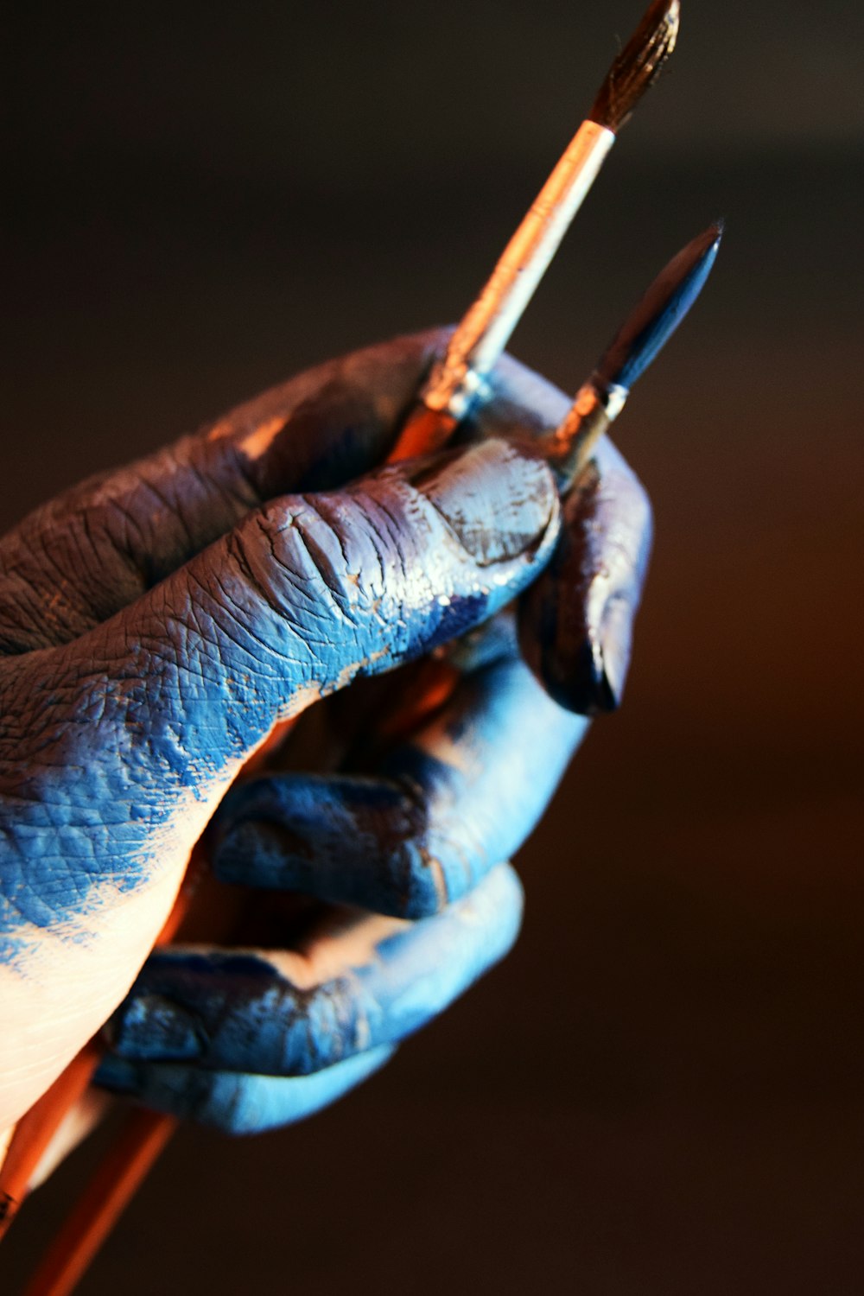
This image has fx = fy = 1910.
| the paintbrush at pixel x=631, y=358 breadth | 0.6 cm. |
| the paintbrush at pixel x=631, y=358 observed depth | 24.1 cm. |
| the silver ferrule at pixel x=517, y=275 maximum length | 4.2 cm. |
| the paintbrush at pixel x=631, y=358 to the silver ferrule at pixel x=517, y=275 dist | 1.9 cm. |
